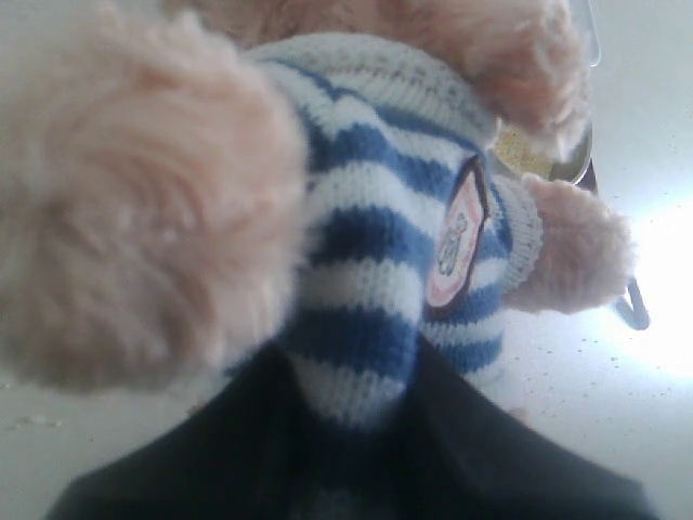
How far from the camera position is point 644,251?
0.511 m

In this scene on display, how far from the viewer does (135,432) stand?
0.735 ft

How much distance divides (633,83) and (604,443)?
1.307 feet

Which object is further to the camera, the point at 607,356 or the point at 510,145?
the point at 607,356

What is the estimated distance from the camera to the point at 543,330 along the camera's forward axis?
1.302 ft

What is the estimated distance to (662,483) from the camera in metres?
0.432

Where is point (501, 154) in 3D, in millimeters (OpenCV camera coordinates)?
(103, -53, 349)

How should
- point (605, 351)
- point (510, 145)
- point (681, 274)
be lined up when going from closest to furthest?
point (510, 145) < point (605, 351) < point (681, 274)

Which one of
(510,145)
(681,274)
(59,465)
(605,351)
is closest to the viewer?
(59,465)

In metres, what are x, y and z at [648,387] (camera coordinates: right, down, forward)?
(0.256, 0.128, 0.454)

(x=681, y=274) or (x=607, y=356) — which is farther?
(x=681, y=274)

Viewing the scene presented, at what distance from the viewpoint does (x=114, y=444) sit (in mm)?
220

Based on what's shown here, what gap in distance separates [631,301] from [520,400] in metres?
0.181

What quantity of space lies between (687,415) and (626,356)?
9.6 centimetres

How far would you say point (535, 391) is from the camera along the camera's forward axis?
377 millimetres

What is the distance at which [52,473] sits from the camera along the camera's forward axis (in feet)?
0.673

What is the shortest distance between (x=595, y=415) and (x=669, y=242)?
0.236 metres

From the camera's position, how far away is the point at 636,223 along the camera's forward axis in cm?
51.6

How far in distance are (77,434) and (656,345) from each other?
467mm

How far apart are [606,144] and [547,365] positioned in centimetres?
25.3

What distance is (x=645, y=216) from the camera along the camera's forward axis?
1.744 feet

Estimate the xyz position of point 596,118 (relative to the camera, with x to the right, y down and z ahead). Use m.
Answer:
(0.247, -0.115, 0.527)

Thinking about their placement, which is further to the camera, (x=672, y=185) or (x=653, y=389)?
(x=672, y=185)
